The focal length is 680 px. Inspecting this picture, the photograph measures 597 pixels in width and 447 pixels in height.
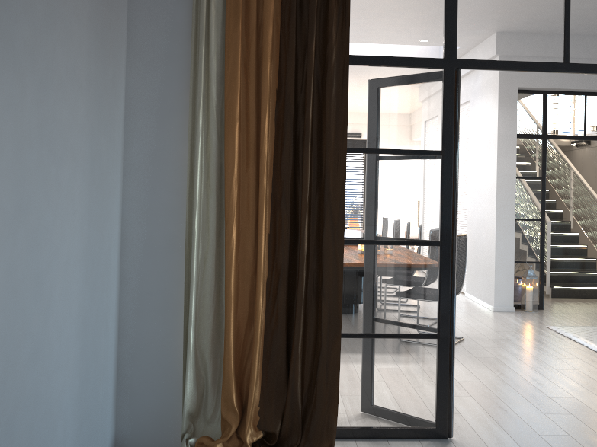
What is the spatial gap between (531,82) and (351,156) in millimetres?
5067

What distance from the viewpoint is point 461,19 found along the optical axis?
3.76 metres

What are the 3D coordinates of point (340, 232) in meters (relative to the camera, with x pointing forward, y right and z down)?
(3.38, 0.21, 0.04)

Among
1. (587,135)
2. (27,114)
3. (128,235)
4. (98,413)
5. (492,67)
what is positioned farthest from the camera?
(587,135)

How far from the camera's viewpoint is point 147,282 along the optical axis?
11.6 feet

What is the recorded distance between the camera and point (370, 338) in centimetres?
382

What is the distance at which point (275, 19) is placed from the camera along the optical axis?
3.46 meters

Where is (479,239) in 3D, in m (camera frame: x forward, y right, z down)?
(8.70, 2.34, 0.21)

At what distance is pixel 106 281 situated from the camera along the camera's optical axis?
326 cm

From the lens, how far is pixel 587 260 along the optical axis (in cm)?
988

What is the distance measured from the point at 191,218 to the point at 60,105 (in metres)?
1.15

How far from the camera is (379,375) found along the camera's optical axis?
3.84 metres

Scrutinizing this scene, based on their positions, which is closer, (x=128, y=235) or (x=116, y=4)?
(x=116, y=4)

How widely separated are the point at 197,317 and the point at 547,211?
8851 mm

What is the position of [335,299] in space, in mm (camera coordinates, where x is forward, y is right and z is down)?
(3376, 182, 377)

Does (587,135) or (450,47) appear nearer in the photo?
(450,47)

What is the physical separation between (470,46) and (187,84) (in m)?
1.60

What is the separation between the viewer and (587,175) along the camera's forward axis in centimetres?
1320

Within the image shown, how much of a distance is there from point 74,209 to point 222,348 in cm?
120

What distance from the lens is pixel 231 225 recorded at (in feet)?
11.2

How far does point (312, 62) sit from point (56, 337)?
5.82ft

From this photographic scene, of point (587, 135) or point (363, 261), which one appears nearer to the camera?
point (363, 261)

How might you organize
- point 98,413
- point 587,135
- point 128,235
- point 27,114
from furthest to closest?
point 587,135 → point 128,235 → point 98,413 → point 27,114
